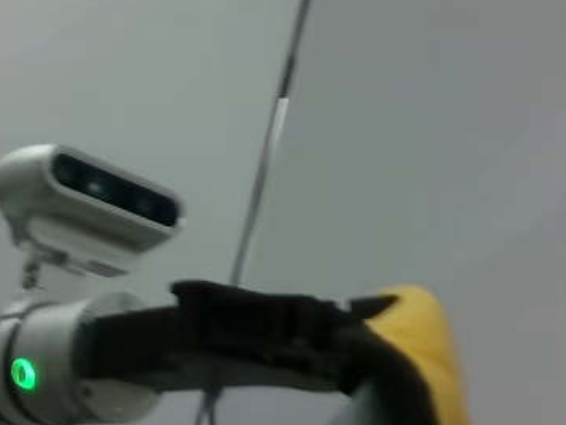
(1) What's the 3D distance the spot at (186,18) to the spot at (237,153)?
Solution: 13.1 centimeters
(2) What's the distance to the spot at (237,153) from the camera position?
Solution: 81.3 centimeters
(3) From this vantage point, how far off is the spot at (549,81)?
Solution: 92.0 centimeters
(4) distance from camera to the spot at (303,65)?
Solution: 85.6 centimeters
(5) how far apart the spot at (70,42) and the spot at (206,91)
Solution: 12.1 centimeters
